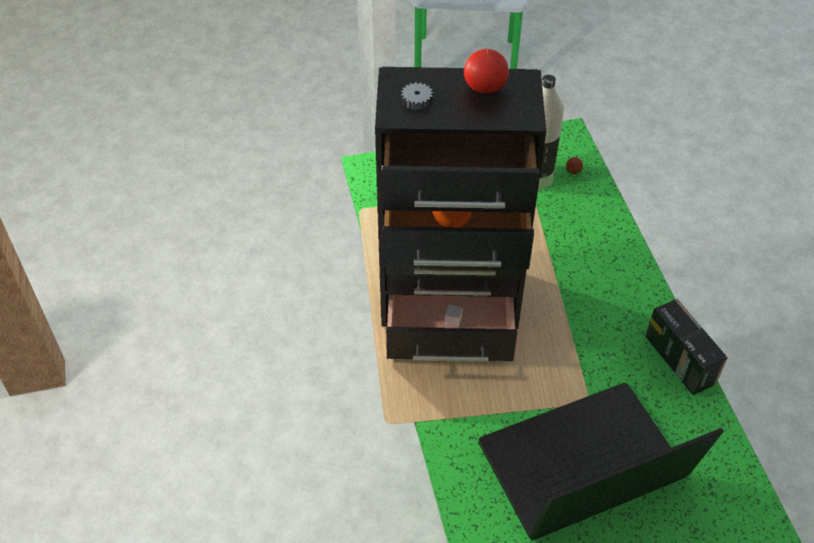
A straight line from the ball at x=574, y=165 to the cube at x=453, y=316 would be 0.57m long.
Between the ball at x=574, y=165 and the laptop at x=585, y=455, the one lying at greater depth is the ball.
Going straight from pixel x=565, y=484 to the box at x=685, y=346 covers 0.38m.
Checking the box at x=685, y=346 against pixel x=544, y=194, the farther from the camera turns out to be pixel x=544, y=194.
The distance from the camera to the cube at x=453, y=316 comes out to 2.17m.
